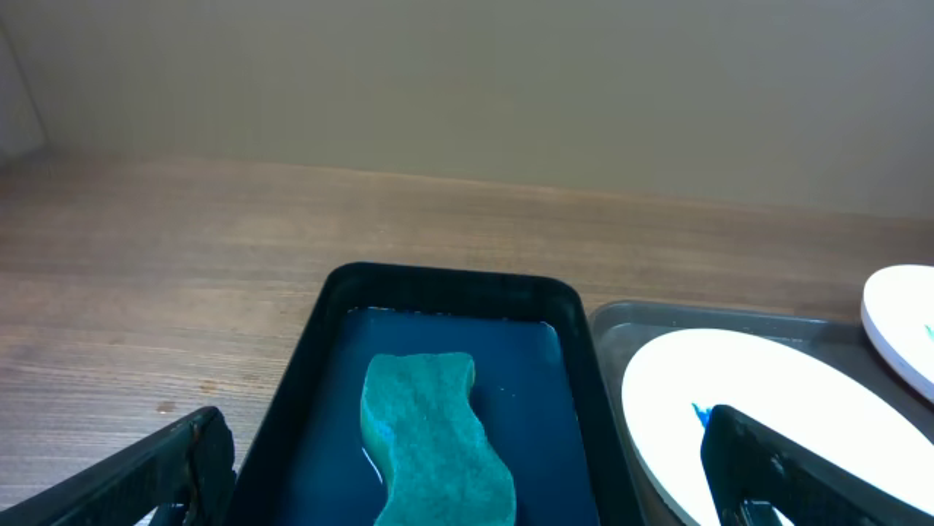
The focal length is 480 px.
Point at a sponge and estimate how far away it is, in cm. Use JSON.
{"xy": [438, 437], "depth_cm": 24.9}
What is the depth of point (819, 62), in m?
0.527
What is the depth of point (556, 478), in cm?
26.9
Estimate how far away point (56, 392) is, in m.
0.287
